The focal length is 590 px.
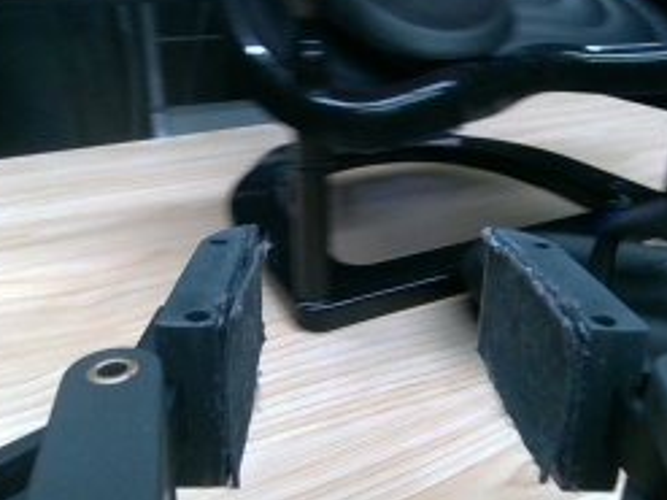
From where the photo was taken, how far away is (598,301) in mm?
79

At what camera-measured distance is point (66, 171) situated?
47.7 cm

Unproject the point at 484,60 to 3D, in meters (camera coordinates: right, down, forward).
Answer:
(0.065, -0.082, 0.255)

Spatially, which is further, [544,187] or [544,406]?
[544,187]

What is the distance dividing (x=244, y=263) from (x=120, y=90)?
1.86 metres

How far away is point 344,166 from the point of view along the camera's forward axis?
46.9 centimetres

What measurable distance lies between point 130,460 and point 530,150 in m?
0.46

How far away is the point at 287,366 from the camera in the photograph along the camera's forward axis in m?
0.26

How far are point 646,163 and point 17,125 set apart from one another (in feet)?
5.38

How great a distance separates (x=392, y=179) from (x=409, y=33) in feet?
0.68

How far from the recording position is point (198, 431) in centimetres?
7.6

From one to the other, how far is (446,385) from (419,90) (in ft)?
0.39

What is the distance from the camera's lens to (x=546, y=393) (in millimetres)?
81

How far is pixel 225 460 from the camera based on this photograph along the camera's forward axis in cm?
7.8

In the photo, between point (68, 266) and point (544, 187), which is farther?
point (544, 187)

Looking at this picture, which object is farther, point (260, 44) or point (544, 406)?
point (260, 44)

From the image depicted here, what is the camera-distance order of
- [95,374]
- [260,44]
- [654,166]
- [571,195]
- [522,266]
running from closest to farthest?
[95,374]
[522,266]
[260,44]
[571,195]
[654,166]

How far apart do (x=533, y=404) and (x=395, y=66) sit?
0.659 feet

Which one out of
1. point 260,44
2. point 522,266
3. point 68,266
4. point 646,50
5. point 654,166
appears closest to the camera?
point 522,266

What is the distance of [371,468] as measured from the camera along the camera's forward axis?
8.08 inches

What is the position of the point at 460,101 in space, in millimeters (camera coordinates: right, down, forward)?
(51, -61, 240)

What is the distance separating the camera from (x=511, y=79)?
0.855ft

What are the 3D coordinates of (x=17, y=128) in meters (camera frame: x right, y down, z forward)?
(-0.896, -0.344, 1.621)
